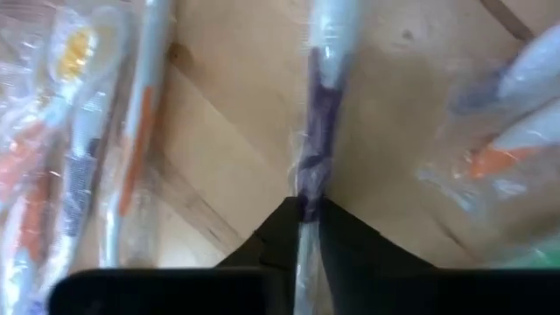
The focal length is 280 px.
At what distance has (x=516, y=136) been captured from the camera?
0.08 m

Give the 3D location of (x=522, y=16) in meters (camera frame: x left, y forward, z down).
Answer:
(-0.065, 0.076, -0.039)

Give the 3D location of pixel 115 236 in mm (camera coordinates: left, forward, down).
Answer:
(77, 128, 35)

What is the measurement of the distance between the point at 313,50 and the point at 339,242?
0.06m

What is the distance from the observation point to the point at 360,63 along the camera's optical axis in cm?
9.0

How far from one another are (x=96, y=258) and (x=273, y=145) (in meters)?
0.12

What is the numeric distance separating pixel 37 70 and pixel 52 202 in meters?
0.07

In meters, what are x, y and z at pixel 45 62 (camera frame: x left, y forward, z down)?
(0.098, 0.115, -0.040)

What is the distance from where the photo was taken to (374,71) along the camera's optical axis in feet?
0.29

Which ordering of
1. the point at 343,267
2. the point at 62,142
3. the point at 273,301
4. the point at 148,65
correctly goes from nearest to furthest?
the point at 273,301
the point at 343,267
the point at 148,65
the point at 62,142

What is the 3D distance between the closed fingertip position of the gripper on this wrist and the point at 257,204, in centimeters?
2.0

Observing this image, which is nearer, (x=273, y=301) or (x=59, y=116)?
(x=273, y=301)

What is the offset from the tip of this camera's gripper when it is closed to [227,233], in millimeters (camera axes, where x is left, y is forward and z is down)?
(34, 11, 12)

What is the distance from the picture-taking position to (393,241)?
0.328ft

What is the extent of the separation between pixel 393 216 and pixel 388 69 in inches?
1.94

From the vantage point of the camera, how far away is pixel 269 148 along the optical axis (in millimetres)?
106

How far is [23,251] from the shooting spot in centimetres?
15.4

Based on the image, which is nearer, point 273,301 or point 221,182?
point 273,301

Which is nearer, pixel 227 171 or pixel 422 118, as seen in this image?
pixel 422 118

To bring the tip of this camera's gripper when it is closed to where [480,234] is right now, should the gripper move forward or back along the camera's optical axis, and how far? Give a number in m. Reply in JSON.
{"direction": "back", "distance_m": 0.019}

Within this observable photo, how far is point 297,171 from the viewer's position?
10.4 cm

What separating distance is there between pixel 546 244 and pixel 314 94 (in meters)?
0.09

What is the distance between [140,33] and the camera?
0.10 meters

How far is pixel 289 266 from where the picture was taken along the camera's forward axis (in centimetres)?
6.2

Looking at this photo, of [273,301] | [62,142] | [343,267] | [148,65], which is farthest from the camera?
[62,142]

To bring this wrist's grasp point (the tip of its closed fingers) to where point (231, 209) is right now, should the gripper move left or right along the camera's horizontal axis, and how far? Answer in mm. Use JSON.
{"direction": "left", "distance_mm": 31}

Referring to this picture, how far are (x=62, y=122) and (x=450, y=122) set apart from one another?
145mm
